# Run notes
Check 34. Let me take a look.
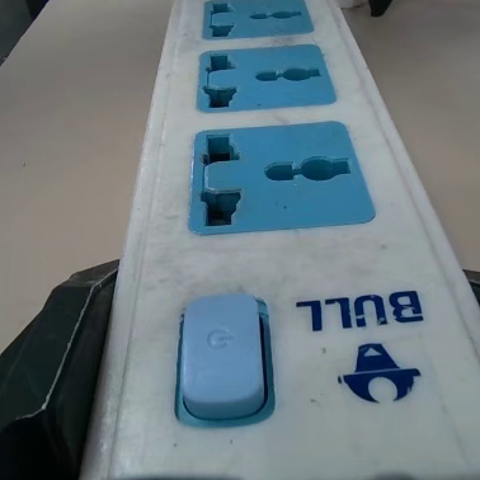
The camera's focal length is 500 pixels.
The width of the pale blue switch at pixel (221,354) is 10 mm.
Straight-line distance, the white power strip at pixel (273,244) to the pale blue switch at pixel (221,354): 22 mm.
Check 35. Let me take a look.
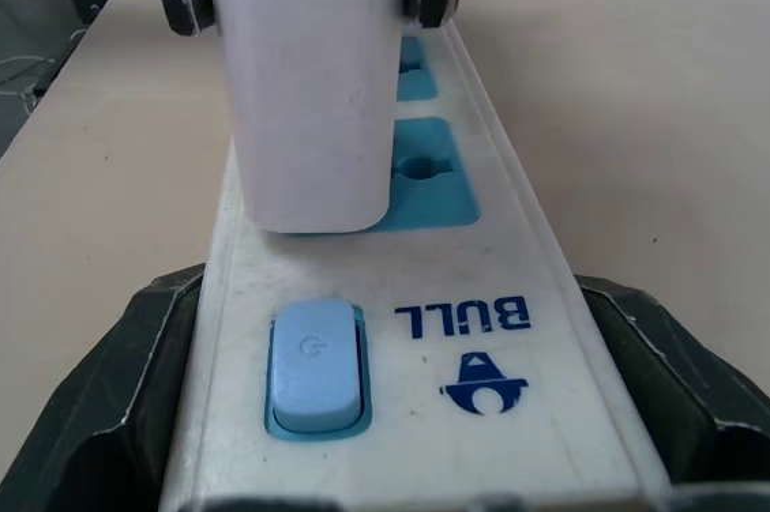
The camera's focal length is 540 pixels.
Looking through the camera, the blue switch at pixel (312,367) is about 68 mm away.
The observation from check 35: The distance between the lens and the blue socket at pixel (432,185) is 94 mm.
